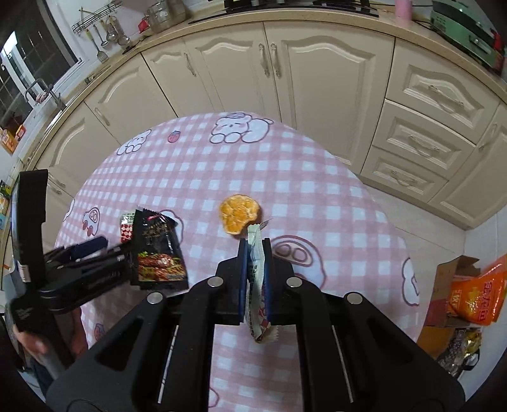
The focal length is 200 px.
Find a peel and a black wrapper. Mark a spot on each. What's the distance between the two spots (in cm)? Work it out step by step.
Peel: pixel (241, 214), depth ≈ 17.0 cm
Black wrapper: pixel (158, 250), depth ≈ 16.3 cm
Offset in the image plane ≈ 8.6 cm
Depth offset = 17.0 - 16.3 = 0.7 cm
Distance = sqrt(offset in the image plane^2 + depth offset^2) = sqrt(8.6^2 + 0.7^2) = 8.6 cm
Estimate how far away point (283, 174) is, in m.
0.191
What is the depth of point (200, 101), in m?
0.983
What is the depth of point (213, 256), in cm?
16.7
